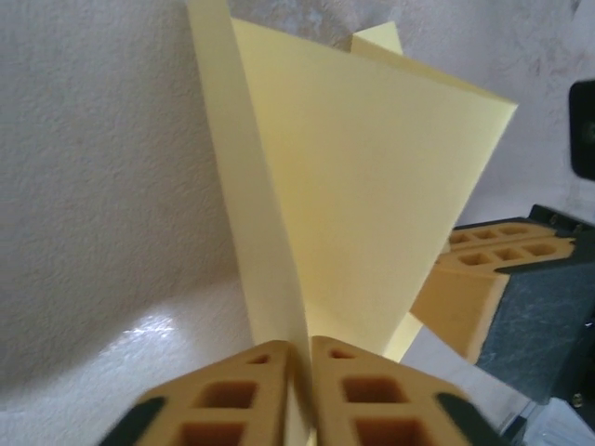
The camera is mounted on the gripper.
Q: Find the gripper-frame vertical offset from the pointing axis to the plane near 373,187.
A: Up 3.7 cm.
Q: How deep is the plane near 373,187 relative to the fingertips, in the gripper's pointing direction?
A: 2.3 cm.
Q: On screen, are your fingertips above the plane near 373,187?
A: No.
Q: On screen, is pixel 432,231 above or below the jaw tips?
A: Above.
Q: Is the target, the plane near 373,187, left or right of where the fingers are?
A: Right.
